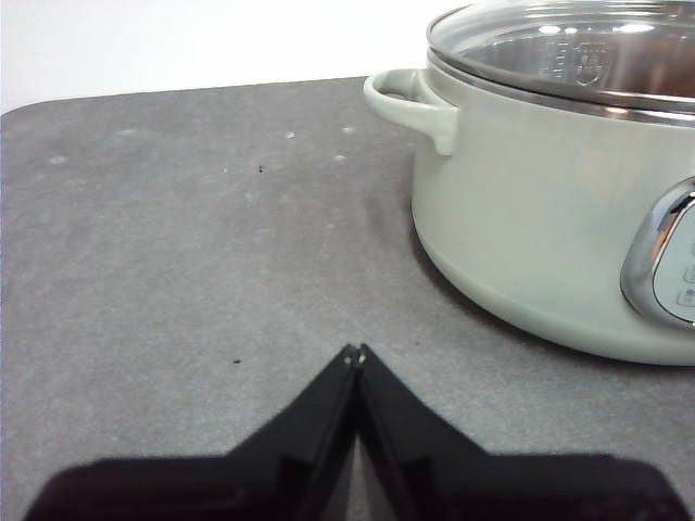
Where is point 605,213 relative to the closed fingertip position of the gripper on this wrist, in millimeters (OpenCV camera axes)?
(100, -46, 65)

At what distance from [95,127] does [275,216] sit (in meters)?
0.337

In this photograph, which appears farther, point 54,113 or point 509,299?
point 54,113

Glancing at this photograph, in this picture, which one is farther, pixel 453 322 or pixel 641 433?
pixel 453 322

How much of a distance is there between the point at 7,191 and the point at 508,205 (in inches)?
18.12

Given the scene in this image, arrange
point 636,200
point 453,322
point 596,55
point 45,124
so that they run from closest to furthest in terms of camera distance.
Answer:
1. point 636,200
2. point 453,322
3. point 596,55
4. point 45,124

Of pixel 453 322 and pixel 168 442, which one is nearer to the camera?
pixel 168 442

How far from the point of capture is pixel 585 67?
352 millimetres

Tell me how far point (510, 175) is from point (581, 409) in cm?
11.8

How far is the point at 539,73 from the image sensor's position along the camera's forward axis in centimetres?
34.5

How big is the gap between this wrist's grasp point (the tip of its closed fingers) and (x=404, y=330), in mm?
158

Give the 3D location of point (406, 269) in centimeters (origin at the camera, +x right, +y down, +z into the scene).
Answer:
(3.5, 0.6, 33.5)

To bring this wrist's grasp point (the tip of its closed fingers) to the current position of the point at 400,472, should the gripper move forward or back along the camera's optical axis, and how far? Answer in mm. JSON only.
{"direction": "back", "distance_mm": 58}

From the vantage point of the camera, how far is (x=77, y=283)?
339 mm

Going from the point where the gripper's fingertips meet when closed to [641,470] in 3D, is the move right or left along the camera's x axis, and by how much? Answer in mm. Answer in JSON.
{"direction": "right", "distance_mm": 32}

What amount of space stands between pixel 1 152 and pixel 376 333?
0.503 m

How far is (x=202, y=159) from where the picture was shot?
1.640 feet

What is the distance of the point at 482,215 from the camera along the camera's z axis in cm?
24.1

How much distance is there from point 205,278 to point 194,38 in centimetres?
48.3

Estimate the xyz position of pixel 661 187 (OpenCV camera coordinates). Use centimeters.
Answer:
(11.3, -2.7, 18.3)

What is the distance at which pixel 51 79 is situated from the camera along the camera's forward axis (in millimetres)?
691

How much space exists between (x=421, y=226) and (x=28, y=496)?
0.238m

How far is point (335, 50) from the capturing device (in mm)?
711

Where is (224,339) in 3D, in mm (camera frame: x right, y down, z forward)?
(-77, 46, 289)

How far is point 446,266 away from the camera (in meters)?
0.281

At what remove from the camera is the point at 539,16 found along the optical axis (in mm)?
335

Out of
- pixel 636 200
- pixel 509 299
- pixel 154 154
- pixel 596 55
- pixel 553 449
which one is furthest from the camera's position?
pixel 154 154
